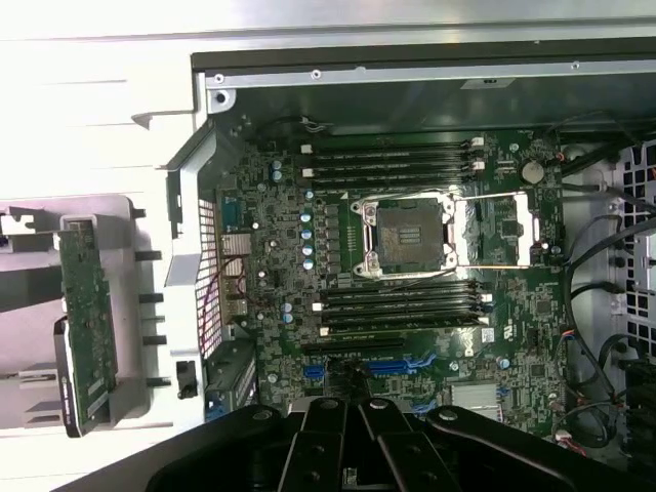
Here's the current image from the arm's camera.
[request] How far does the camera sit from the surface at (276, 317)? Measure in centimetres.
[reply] 36.0 cm
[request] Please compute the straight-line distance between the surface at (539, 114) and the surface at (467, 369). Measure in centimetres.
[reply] 22.5 cm
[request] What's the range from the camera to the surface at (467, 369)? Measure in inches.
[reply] 14.5 in
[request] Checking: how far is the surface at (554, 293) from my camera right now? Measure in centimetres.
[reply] 36.8 cm
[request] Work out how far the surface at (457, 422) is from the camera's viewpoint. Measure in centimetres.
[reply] 9.9 cm
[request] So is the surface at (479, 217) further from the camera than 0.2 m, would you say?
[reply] yes
